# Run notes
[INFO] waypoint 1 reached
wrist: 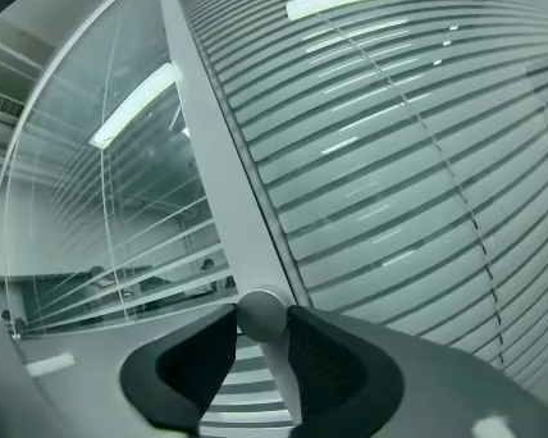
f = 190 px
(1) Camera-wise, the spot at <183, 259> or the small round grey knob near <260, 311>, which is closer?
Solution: The small round grey knob near <260, 311>.
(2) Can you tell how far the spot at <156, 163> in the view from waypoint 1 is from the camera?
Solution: 18.8 centimetres.
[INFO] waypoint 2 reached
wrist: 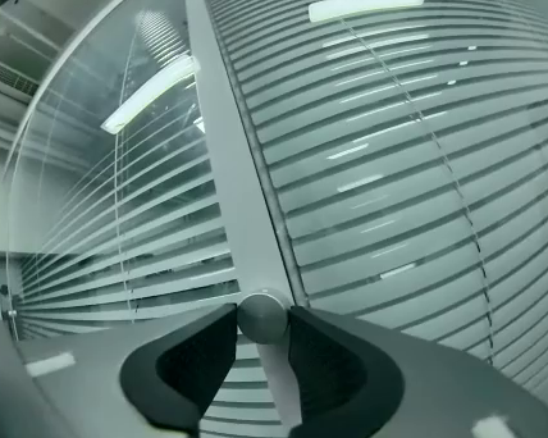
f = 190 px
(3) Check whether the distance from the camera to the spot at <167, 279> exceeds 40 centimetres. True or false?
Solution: False.
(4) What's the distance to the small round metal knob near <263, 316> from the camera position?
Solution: 10.4 centimetres.
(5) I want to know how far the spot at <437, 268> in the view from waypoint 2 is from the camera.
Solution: 11.0 centimetres.
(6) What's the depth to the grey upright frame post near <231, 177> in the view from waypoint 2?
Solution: 13.3 centimetres.
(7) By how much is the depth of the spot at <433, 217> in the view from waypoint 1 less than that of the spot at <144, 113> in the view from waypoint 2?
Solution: 9.3 centimetres.
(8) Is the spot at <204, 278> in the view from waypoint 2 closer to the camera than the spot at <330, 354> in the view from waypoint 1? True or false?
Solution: False.
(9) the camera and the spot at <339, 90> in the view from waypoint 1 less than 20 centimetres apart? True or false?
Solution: True.
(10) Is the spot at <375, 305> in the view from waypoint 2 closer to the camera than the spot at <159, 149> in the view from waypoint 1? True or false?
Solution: True.
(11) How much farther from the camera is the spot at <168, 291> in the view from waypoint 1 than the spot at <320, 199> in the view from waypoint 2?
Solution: 3.1 centimetres.
